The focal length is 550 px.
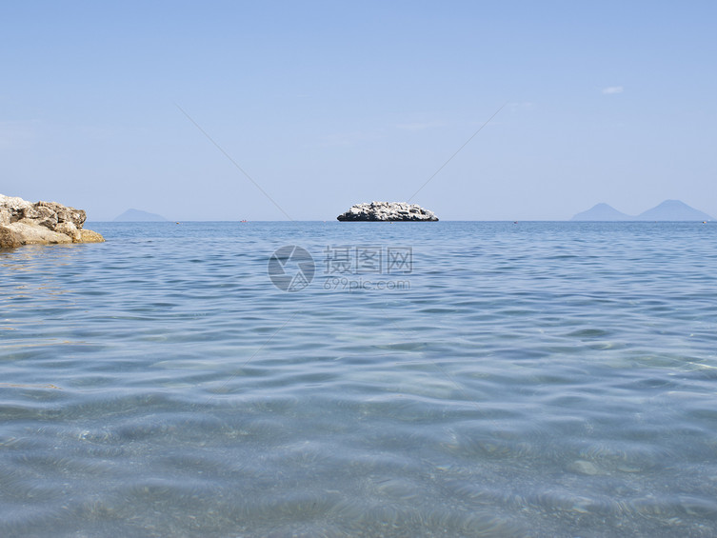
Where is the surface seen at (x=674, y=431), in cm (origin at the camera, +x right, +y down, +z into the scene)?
(236, 122, 421)

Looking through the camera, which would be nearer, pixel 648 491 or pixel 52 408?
pixel 648 491

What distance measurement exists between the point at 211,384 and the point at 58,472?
193cm

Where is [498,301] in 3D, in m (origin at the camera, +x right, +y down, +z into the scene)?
(2.66, 0.62, 10.62)

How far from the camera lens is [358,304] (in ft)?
34.5

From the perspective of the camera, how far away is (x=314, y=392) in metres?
5.04

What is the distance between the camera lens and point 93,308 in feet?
31.7

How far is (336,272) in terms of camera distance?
56.1ft

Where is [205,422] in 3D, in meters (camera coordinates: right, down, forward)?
(-1.19, 1.19, 4.26)

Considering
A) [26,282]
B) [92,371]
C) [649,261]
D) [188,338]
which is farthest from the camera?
[649,261]

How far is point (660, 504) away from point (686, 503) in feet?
0.51

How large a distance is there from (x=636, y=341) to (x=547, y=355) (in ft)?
5.15

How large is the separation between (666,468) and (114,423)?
3.90m

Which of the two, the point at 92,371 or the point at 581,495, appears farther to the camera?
the point at 92,371

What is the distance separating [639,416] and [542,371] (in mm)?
1321

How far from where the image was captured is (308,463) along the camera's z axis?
3606mm

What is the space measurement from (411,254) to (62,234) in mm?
18870

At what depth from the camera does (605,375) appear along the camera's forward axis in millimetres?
5657

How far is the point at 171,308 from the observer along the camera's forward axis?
977 centimetres

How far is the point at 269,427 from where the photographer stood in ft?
13.8

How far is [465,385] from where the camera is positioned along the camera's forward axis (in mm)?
5313

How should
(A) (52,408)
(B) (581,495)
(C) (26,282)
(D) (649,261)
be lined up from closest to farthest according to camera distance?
(B) (581,495), (A) (52,408), (C) (26,282), (D) (649,261)

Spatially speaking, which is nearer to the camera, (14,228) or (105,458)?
(105,458)
